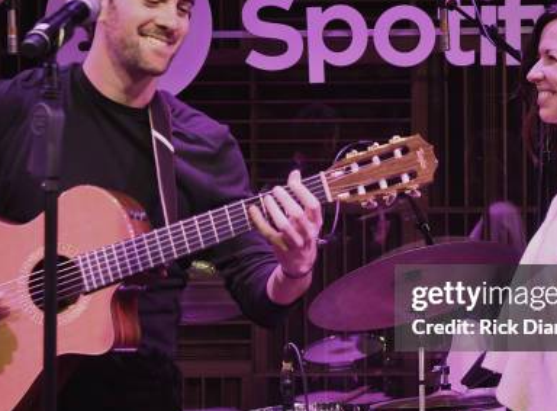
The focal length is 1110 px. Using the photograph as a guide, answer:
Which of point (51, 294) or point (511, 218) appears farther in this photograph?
point (511, 218)

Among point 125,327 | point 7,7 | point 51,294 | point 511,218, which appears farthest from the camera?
point 511,218

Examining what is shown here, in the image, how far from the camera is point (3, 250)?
2.82 meters

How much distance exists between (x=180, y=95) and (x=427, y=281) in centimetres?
233

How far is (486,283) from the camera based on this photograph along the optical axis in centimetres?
456

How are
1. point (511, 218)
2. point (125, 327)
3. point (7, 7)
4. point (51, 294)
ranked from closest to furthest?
point (51, 294)
point (125, 327)
point (7, 7)
point (511, 218)

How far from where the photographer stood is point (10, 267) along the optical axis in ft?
9.17

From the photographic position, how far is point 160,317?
2.83 metres

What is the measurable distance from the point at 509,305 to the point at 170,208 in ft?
2.91

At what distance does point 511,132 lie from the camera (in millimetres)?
6403

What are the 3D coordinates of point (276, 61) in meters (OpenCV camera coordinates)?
(-0.01, -0.81, 6.30)

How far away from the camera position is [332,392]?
19.2 feet

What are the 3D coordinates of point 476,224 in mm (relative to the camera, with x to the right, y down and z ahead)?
(1147, 109, 6428)

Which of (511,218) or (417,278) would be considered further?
(511,218)

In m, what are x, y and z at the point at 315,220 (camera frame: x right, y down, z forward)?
(0.09, 0.03, 2.65)

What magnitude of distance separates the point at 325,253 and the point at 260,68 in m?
1.12

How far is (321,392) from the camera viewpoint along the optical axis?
5.95 m

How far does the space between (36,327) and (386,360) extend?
3758mm

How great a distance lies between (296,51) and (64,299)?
3.80 metres

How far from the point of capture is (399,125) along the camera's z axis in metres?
6.40

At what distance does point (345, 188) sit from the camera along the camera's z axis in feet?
8.82

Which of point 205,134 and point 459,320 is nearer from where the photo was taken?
point 205,134

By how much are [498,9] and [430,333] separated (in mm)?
2047
